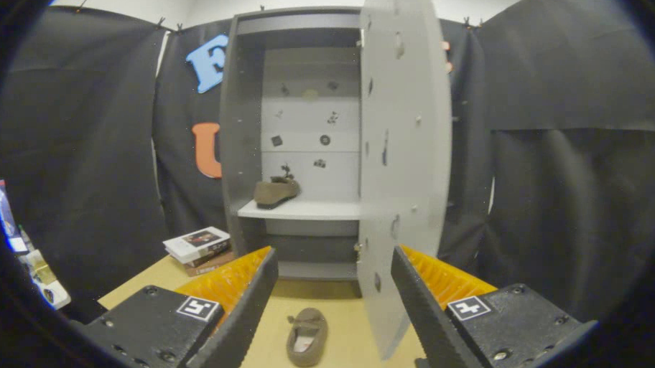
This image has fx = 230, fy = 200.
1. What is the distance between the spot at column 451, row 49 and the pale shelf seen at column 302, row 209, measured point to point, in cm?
114.3
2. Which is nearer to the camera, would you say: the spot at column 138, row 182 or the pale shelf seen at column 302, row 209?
pale shelf seen at column 302, row 209
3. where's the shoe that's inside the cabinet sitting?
on the white shelf
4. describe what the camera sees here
A gripper with orange-lined jaws faces an open grey cabinet with one brown shoe inside and another in front of it, with dark curtains around.
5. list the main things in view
An open grey cabinet, two brown shoes, a small stack of books or boxes, letters on a dark curtain, and the gripper jaws.
